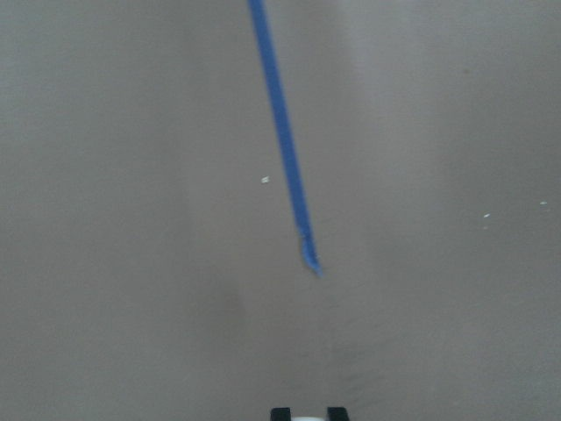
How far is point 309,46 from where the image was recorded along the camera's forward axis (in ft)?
0.834

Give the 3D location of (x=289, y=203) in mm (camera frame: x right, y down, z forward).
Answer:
(6, -5, 261)

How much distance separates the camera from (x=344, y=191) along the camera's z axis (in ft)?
0.851

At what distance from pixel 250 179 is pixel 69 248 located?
0.429ft

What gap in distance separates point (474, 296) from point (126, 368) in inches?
9.17

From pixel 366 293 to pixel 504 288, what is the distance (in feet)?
0.285

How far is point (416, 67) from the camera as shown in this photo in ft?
0.828

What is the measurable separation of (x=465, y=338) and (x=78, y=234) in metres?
0.263

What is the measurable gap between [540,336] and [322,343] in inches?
5.47

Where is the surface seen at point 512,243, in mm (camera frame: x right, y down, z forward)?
(146, 20, 256)

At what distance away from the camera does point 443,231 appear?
0.258 meters

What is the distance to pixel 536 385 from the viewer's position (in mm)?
261

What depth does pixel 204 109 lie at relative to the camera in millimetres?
261

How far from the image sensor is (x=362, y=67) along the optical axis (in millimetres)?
254

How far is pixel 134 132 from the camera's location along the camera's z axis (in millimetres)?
265

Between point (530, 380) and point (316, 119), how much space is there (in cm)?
21.7

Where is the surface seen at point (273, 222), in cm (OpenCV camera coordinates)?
(-0.5, 0.6, 26.3)

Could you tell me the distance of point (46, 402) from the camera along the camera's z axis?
0.910ft
